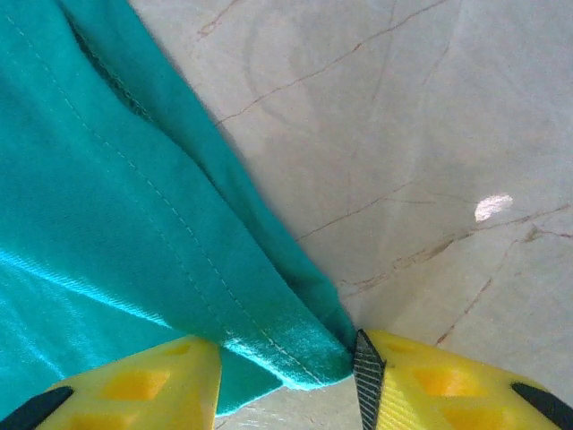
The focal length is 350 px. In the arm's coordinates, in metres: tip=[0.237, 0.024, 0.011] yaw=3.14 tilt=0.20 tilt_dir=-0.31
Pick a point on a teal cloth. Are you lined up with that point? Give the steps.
Teal cloth: pixel (141, 241)
Going straight down, the gripper lands at: (287, 348)
Offset right in the image ≈ -0.035 m
Offset up in the image ≈ 0.031 m
Image right, in the arm's axes = (cos(yaw), sin(yaw)) = (cos(3.14), sin(3.14)) = (-1.000, 0.002)
Image up, in the arm's axes = (-sin(yaw), cos(yaw)) = (-0.002, -1.000)
Move = offset right × image right + offset up × image up = -0.035 × (-1.000, 0.002) + 0.031 × (-0.002, -1.000) = (0.035, -0.031) m
New position = tip + move = (0.237, 0.024) + (0.035, -0.031) = (0.272, -0.007) m
Length of the move = √(0.035² + (-0.031)²) = 0.047 m
Lined up (within 0.02 m)? 0.047 ≥ 0.02, so no
